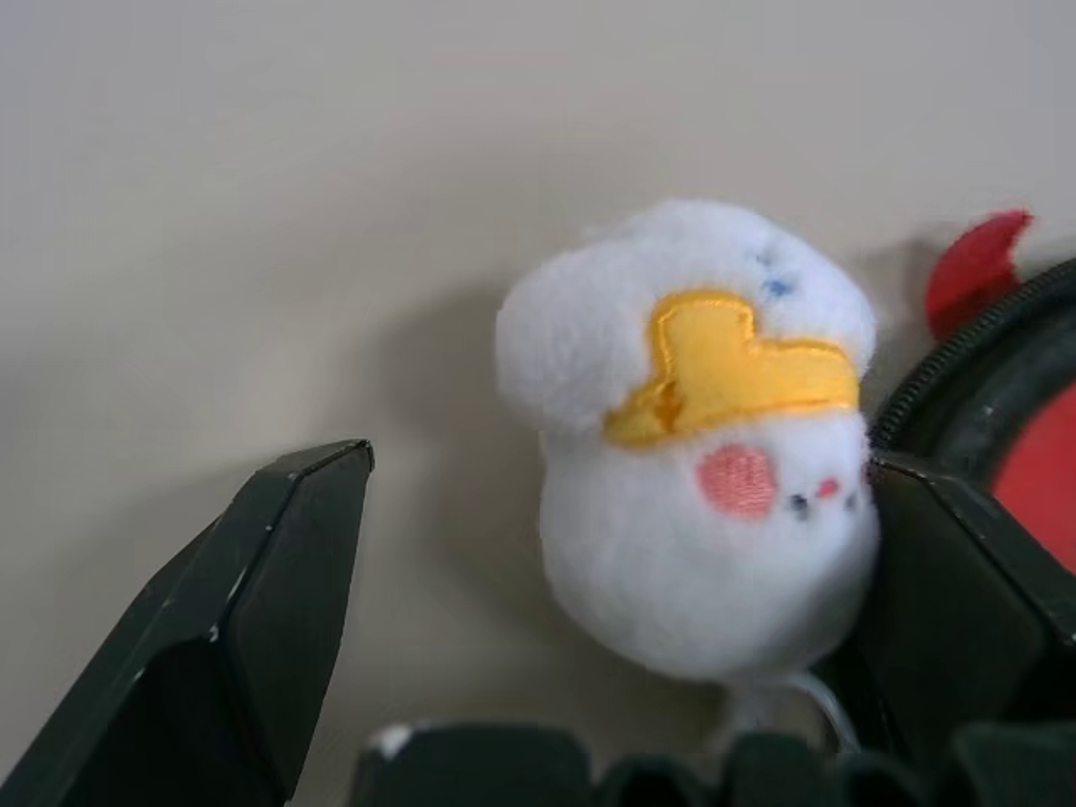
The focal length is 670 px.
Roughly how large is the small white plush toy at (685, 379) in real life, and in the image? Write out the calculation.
True size: about 6.4 cm
Opposite edges: (682, 200), (690, 679)
Apparent size = sqrt((690 - 682)^2 + (679 - 200)^2) = 479 px
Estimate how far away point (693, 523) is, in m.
0.078
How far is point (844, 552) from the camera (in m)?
0.081
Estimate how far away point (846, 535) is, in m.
0.082
